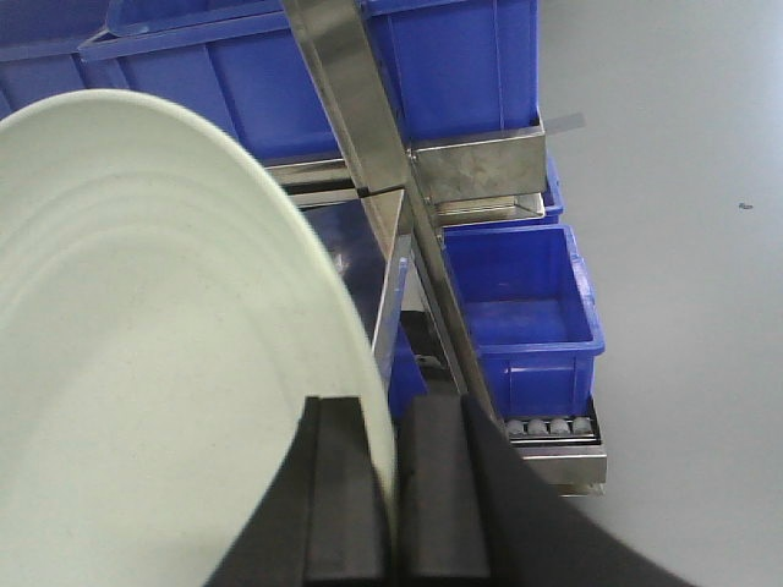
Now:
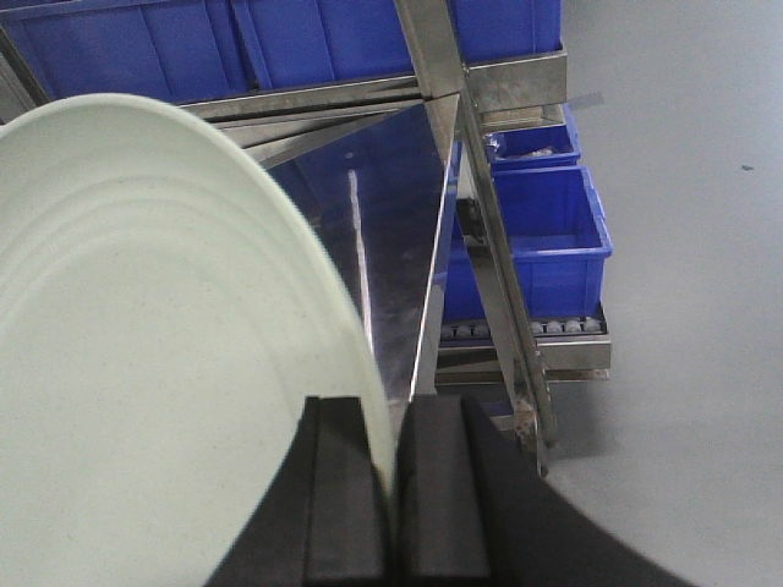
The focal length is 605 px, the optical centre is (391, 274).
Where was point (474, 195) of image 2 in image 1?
[424, 307]
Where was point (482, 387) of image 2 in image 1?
hidden
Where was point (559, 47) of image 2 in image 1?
[535, 121]
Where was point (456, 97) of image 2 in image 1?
[400, 193]
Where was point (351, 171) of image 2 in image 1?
hidden
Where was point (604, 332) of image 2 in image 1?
[597, 435]
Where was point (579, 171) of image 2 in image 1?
[562, 232]
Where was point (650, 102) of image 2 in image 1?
[635, 125]
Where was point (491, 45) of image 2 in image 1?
[445, 119]
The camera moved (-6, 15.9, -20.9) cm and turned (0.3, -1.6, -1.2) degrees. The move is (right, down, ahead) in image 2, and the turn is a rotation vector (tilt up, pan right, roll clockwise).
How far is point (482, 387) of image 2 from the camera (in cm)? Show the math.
Match in image 1: hidden, so can't triangulate
Depth ~ 123.5 cm
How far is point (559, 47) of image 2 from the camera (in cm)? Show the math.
Match in image 1: (535, 121)
Lens distortion: small
Corrected for the turn = (535, 121) rotated by (-0.3, 1.6, 1.2) degrees = (556, 127)
Disparity in y = 127 - 47 = 80 px
Pixels from centre = 127 - 274 = -147 px
Depth = (focal length * move down - pixels from centre * move ahead) / disparity = (605 * 15.9 - (-147) * (-20.9)) / 80 = (9619.5 - 3072.3) / 80 = 6547.2 / 80 = 81.8 cm
